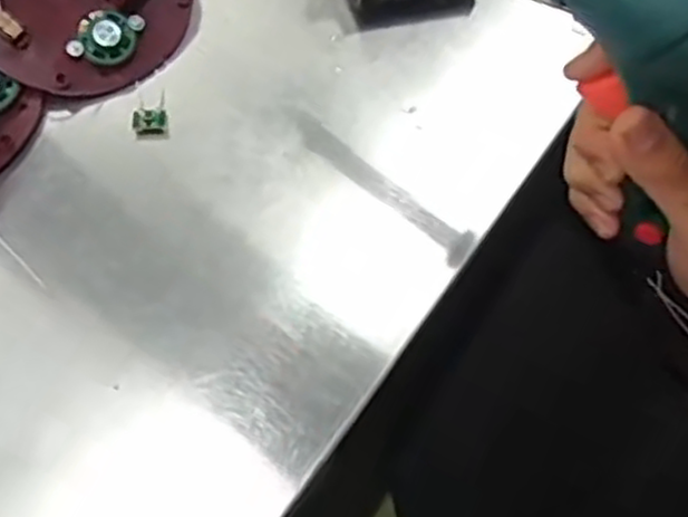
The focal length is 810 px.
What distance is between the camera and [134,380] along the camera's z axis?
1.962 feet

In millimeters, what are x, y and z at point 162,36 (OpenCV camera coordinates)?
(-97, -118, 417)

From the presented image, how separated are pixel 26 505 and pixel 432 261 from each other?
1.051 ft

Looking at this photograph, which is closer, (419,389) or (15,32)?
(15,32)

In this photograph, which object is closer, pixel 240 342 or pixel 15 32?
pixel 15 32

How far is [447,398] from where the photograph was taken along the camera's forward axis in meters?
0.598

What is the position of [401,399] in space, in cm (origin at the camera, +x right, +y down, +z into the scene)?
(3.9, 9.7, 59.9)

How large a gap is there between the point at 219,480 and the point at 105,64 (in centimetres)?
32.6

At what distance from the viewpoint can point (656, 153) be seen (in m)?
0.307

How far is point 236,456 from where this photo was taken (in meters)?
0.608

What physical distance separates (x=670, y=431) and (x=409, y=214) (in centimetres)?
23.1

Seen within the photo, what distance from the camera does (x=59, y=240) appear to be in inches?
22.77

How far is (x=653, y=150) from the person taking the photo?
1.006ft

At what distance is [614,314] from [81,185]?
1.245 feet

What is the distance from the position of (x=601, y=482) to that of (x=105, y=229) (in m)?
0.389

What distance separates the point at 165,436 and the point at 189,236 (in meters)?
0.145

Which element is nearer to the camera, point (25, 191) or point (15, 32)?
point (15, 32)

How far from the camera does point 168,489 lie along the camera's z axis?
59.6 centimetres

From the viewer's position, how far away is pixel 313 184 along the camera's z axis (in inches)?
22.42

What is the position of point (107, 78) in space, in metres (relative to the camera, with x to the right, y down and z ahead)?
(-0.123, -0.093, 0.407)

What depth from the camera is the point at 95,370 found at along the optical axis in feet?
1.946
